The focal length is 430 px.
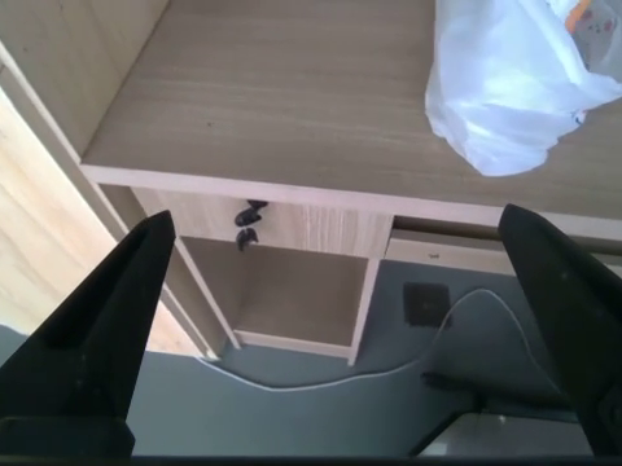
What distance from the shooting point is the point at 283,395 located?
97.9 cm

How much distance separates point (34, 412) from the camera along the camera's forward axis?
0.219ft

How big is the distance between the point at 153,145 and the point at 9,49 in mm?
143

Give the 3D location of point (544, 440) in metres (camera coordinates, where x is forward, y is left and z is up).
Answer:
(0.915, -0.507, -0.454)

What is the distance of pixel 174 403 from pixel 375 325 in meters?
0.522

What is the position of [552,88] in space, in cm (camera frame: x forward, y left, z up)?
(32.1, -18.0, 10.8)

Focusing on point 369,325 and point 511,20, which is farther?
point 369,325

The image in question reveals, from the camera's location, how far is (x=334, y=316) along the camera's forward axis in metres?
0.957

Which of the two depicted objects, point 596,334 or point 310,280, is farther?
point 310,280

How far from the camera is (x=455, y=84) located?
357 millimetres

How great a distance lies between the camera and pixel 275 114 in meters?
0.453

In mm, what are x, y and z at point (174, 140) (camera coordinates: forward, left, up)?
(434, 145, 97)

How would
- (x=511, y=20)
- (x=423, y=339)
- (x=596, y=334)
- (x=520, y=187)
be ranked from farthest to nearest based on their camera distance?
(x=423, y=339)
(x=520, y=187)
(x=511, y=20)
(x=596, y=334)

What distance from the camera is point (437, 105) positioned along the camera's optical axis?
0.415 meters

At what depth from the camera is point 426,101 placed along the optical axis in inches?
17.25

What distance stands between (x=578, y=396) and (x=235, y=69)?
48.4cm

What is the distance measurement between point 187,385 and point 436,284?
68.2cm

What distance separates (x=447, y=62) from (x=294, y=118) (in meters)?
0.161

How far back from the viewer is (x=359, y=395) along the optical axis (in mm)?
979

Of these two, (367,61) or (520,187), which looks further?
(367,61)

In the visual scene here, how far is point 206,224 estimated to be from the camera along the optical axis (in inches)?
20.13

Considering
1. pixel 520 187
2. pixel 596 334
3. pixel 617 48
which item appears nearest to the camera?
pixel 596 334

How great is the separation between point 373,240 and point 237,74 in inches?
9.89
